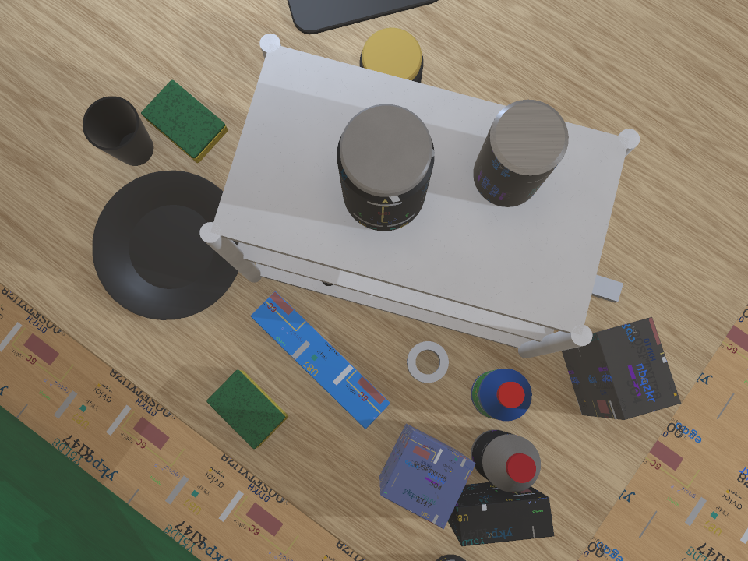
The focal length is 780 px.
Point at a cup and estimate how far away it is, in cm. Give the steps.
Location: (117, 129)
Opposite edges: (86, 110), (153, 146)
Apparent size = √((153 − 86)² + (146 − 110)²) = 76 px
Real size ≈ 9.7 cm
Depth = focal length × real size ÷ apparent size = 780 × 9.7 ÷ 76 = 99.6 cm
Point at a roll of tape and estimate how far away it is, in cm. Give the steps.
Location: (437, 351)
Opposite edges: (409, 371), (446, 352)
Apparent size = √((446 − 409)² + (371 − 352)²) = 42 px
Real size ≈ 5.3 cm
Depth = focal length × real size ÷ apparent size = 780 × 5.3 ÷ 42 = 98.4 cm
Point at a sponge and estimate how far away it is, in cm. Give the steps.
Location: (247, 408)
Opposite edges: (222, 384), (272, 433)
Apparent size = √((272 − 222)² + (433 − 384)²) = 70 px
Real size ≈ 8.8 cm
Depth = focal length × real size ÷ apparent size = 780 × 8.8 ÷ 70 = 98.1 cm
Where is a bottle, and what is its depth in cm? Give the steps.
Location: (506, 460)
Opposite edges: (493, 484), (517, 436)
Apparent size = √((517 − 493)² + (484 − 436)²) = 54 px
Real size ≈ 6.0 cm
Depth = focal length × real size ÷ apparent size = 780 × 6.0 ÷ 54 = 86.7 cm
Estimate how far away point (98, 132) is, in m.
1.005
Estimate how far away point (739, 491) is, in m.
1.589
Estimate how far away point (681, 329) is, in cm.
103.4
